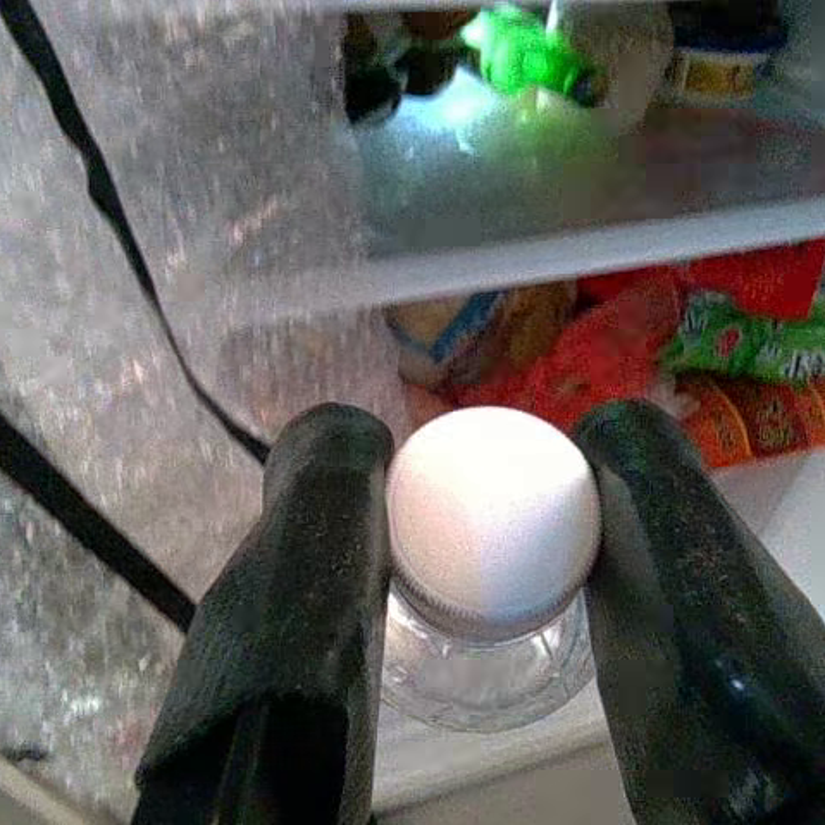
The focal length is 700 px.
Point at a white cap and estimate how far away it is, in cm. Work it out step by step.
Pixel: (491, 493)
Edges: (483, 407), (507, 638)
Span in the image = √((507 − 483)² + (638 − 407)²) = 232 px
Physical span ≈ 2.9 cm
Distance = focal length × physical span ÷ span in the image = 700 × 2.9 ÷ 232 = 8.8 cm
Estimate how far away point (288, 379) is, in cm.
30.2
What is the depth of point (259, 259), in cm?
28.0
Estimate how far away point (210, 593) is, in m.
0.068
